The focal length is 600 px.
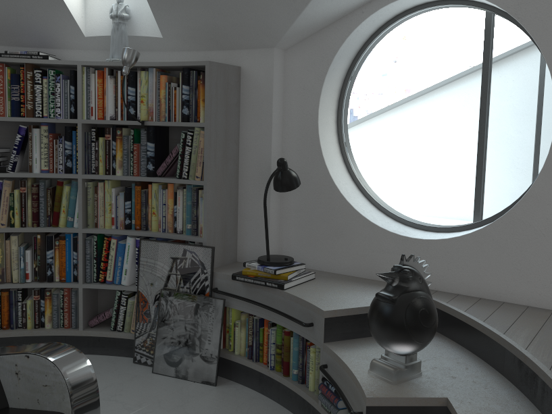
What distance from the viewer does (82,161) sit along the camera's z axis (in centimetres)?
419

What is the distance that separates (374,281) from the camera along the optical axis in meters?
3.77

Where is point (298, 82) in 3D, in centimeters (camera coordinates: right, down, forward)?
(15, -84, 401)

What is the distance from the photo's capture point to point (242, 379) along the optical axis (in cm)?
386

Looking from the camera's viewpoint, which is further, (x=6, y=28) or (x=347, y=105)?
(x=347, y=105)

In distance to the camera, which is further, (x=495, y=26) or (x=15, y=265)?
(x=495, y=26)

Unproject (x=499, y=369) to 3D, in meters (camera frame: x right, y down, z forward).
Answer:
(1.05, 0.77, 2.80)

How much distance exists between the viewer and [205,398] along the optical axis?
367cm

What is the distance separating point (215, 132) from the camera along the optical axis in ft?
12.9

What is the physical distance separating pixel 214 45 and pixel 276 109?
25.2 inches

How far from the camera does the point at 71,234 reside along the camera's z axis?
429 cm

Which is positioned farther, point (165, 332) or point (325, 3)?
point (165, 332)

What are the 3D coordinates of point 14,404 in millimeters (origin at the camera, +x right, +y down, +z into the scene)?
(-1135, 860, 2676)

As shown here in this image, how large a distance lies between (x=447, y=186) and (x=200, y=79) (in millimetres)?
20567

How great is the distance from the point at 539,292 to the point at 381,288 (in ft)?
2.92

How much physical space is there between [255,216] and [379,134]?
20.5 m

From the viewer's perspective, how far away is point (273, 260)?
370 cm

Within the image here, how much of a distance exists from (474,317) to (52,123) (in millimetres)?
3121

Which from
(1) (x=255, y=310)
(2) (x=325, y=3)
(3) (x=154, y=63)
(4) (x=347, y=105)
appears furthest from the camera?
(4) (x=347, y=105)

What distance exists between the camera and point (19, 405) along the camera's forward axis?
2661 mm

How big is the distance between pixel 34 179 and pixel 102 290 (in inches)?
37.7

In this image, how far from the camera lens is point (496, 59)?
37.7m

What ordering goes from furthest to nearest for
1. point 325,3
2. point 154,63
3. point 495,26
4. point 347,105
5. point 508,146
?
point 495,26
point 508,146
point 347,105
point 154,63
point 325,3
